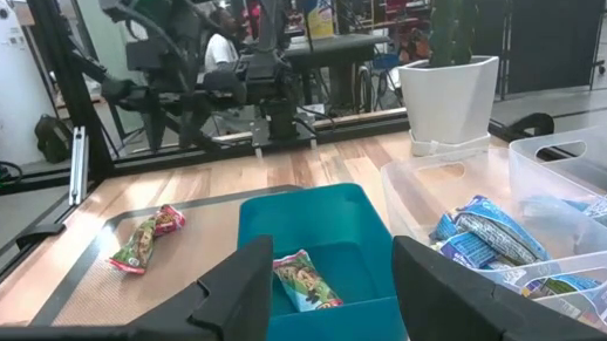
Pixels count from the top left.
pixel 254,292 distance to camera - 8 cm.
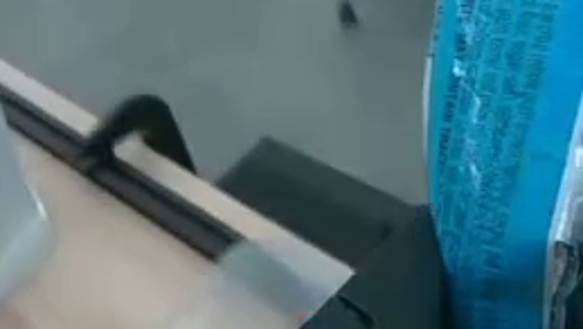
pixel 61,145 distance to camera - 58 cm.
